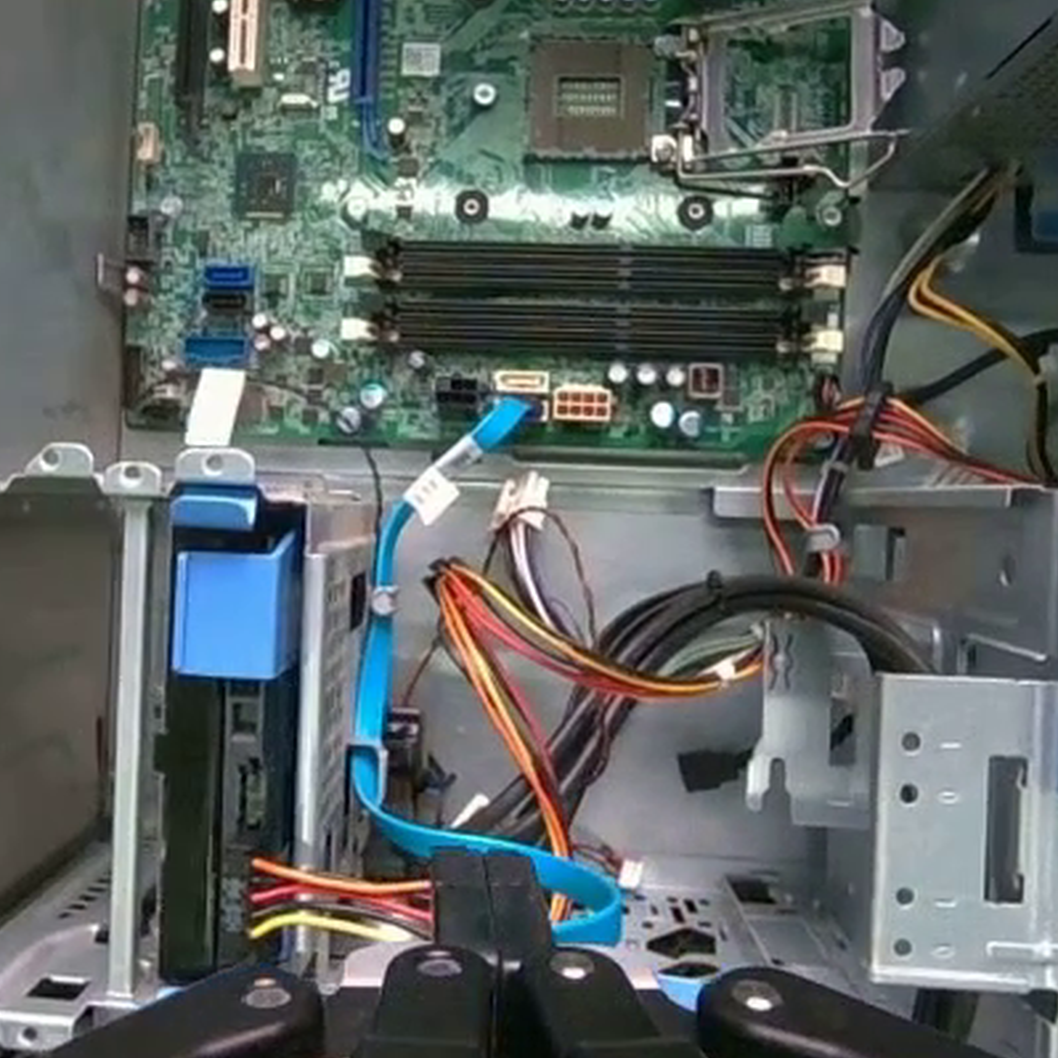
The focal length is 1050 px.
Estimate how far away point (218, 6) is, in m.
0.354
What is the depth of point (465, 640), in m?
0.304
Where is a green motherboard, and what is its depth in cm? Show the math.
Pixel: (438, 62)
Opposite edges: (140, 122), (852, 153)
Size in pixels = √((852 − 140)² + (153 − 122)²) = 713 px
True size ≈ 23.9 cm
Depth = focal length × true size ÷ size in pixels = 1050 × 23.9 ÷ 713 = 35.2 cm
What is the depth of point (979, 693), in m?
0.201
